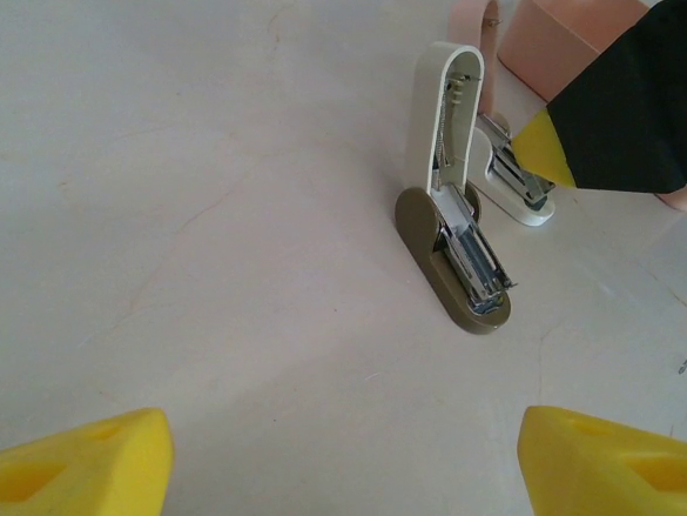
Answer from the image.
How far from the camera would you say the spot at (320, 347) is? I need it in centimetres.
From where the picture was taken, the spot at (320, 347) is about 16.2 cm away.
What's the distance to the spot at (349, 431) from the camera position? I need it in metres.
The distance between the lens and the spot at (349, 431) is 0.150 m.
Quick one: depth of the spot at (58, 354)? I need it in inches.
From where the picture was taken, the spot at (58, 354) is about 5.3 in away.
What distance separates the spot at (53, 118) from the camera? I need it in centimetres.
The spot at (53, 118) has a depth from the camera of 17.7 cm.
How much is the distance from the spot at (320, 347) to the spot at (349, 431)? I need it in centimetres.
A string stretched from the spot at (320, 347) to the spot at (349, 431) would measure 3.0 cm.
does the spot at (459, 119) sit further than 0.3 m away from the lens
no
